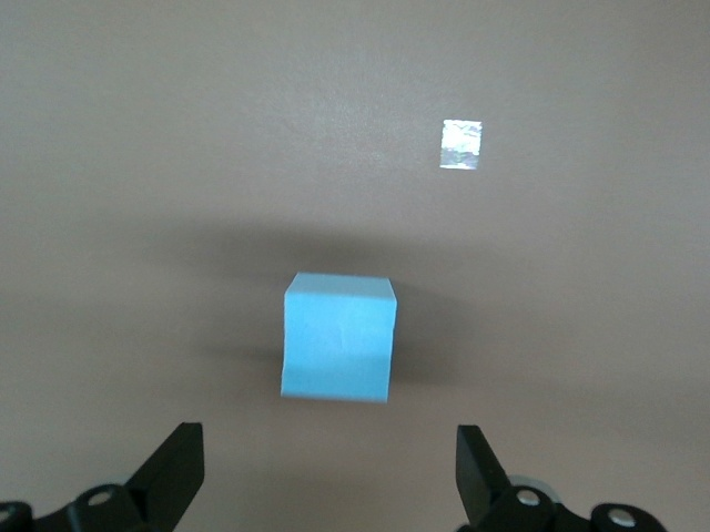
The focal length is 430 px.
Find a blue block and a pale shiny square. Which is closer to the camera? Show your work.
Blue block: at (338, 338), depth ≈ 23.3 cm
Pale shiny square: at (463, 145), depth ≈ 28.0 cm
Comparison: 23.3 < 28.0
Answer: blue block
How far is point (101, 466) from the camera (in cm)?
32.9
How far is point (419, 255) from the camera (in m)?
0.296
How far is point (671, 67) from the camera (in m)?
0.272
